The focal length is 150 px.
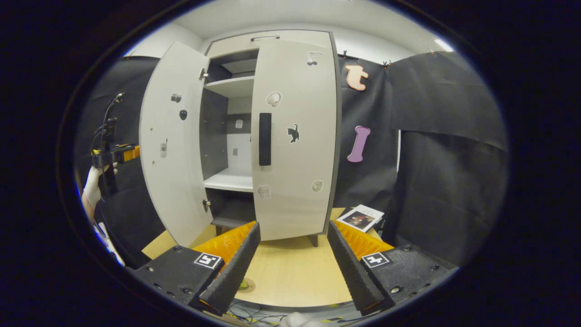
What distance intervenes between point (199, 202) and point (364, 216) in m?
0.77

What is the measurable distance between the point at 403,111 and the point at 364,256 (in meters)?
1.08

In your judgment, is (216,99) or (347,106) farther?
(347,106)

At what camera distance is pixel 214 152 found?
0.57m

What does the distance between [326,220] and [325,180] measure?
0.19 meters

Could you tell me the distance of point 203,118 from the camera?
0.46 metres

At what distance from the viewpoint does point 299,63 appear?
1.128ft

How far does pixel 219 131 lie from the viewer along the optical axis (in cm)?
59.2

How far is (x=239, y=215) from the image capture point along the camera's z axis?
62.4cm

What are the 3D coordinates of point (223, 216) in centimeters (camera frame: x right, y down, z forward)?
(-32.4, 26.6, 60.1)

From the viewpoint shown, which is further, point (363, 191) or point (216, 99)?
point (363, 191)

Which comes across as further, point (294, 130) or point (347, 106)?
point (347, 106)

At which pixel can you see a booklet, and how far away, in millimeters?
(361,217), 646 millimeters

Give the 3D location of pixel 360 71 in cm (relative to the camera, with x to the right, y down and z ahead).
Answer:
(52.7, -82.0, 77.9)

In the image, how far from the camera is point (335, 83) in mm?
372

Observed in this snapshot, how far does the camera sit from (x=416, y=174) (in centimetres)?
65.7

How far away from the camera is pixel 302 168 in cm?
43.4

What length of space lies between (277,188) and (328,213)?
0.22m
